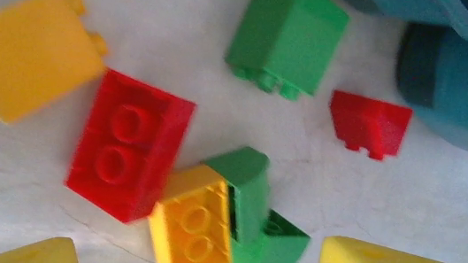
Q1. If the green brick located at <289, 34> drifted to the right in the image and the red lego located at <135, 127> didn't move, would the two get closer horizontally?
A1. No

Q2. Starting a slow downward pan at the top of the picture, which would a viewer see before the other: the yellow brick located at <26, 54> or the red lego located at <135, 127>?
A2. The yellow brick

Q3. Sweeping a ruler's edge bottom-to-top across the picture, which object does it meet first, the yellow brick located at <26, 54> or the red lego located at <135, 127>?
A3. The red lego

Q4. When shrinking the frame from the right edge only, which survives the crop longest, the green brick located at <289, 34> or the yellow brick located at <26, 54>?
A4. The yellow brick

Q5. From the camera's view, if the gripper moved a little rightward, would the space between it and the yellow brick located at <26, 54> get larger or smaller?
A5. Larger

